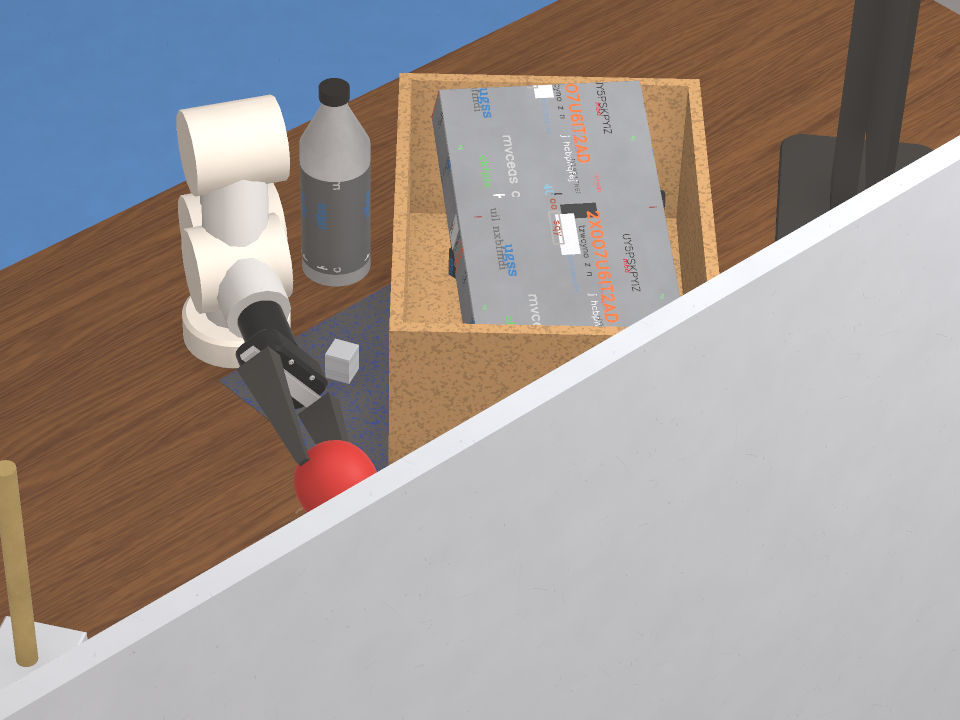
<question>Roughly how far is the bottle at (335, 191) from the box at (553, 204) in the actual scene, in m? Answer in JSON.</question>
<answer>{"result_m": 0.23}</answer>
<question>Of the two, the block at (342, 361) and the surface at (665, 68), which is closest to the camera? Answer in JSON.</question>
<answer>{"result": "block at (342, 361)"}</answer>
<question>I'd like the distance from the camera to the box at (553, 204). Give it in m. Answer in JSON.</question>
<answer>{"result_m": 2.61}</answer>
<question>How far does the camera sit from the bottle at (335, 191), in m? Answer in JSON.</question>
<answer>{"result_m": 2.69}</answer>
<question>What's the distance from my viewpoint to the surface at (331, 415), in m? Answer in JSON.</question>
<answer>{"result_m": 2.49}</answer>
